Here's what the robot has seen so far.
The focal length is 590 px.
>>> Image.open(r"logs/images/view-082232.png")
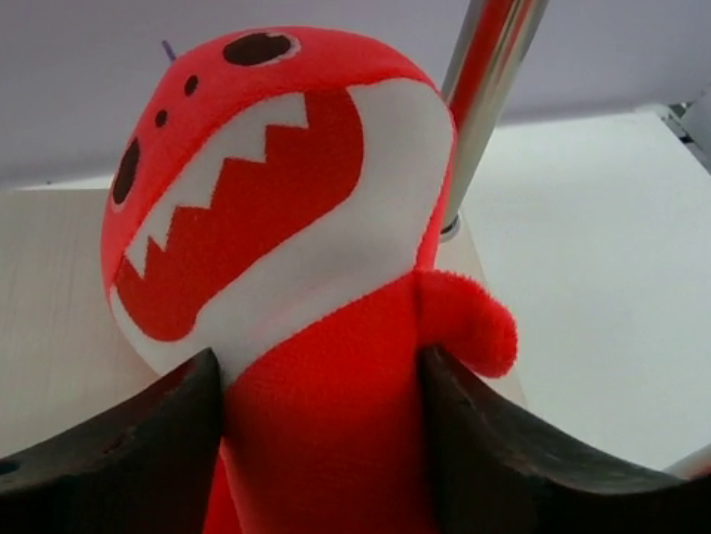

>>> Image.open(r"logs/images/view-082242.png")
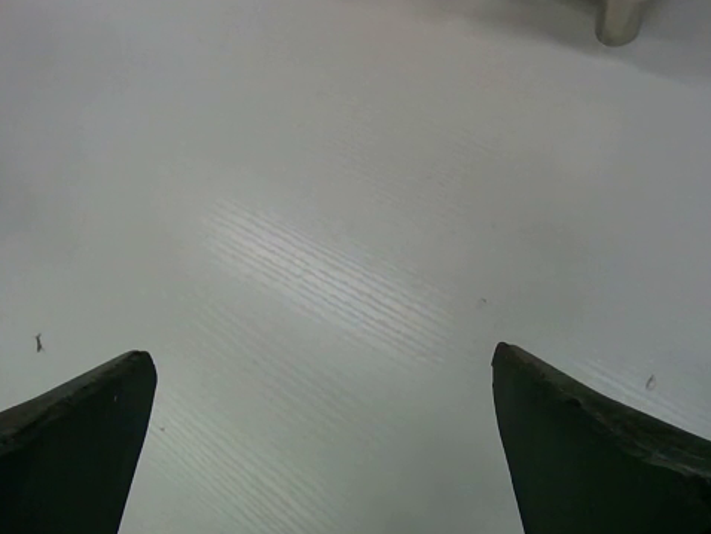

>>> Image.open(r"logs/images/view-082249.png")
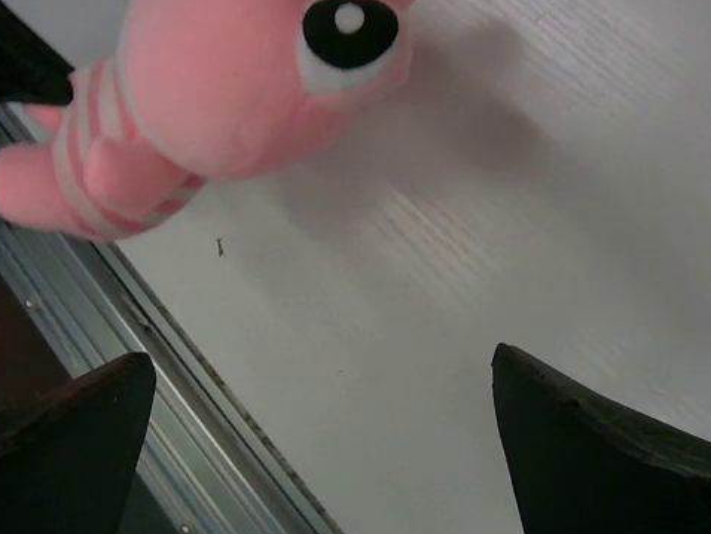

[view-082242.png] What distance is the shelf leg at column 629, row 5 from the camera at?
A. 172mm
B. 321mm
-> B.
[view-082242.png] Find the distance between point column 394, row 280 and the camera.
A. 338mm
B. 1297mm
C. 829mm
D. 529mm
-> A.
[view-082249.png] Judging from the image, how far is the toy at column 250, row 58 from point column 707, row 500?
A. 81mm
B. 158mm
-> B.
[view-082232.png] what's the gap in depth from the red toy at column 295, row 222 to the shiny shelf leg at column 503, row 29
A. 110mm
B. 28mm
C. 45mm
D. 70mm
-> D.
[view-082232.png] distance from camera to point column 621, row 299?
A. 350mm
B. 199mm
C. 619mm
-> A.
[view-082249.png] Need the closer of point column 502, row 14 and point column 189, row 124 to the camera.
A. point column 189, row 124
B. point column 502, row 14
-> A.
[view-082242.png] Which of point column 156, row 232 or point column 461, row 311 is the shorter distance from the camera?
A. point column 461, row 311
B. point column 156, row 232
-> A.
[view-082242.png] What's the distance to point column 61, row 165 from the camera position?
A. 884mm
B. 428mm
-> B.
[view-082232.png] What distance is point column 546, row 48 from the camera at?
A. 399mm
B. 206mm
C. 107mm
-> A.
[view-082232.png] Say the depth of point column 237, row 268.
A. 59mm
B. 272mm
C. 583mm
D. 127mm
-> D.
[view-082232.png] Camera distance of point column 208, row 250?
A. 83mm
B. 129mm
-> B.
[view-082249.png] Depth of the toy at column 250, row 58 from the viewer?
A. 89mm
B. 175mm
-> B.
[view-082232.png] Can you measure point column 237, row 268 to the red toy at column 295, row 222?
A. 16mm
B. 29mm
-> A.
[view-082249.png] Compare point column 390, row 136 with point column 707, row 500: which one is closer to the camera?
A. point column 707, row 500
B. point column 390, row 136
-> A.
